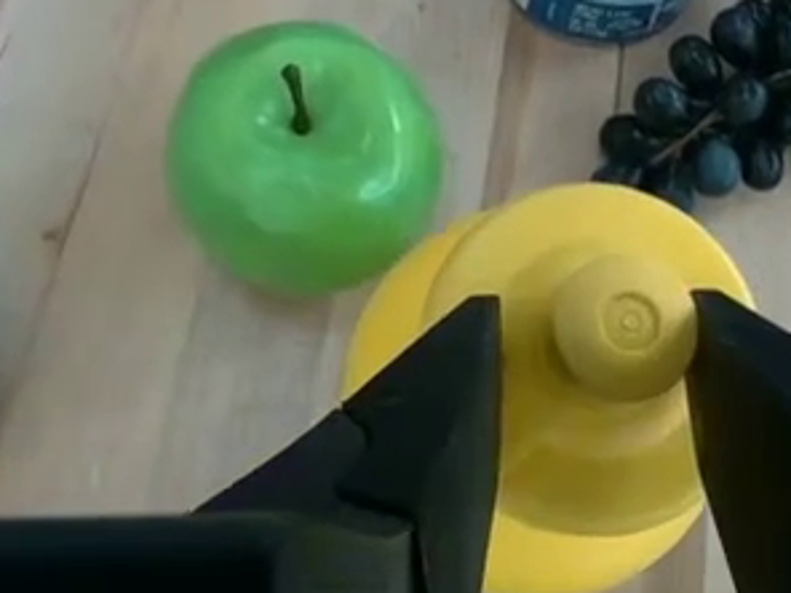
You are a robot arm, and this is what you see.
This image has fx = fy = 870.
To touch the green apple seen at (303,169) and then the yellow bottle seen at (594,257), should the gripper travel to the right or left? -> right
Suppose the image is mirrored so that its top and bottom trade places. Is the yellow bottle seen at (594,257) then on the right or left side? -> right
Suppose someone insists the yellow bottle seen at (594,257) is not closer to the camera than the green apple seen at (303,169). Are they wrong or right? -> wrong
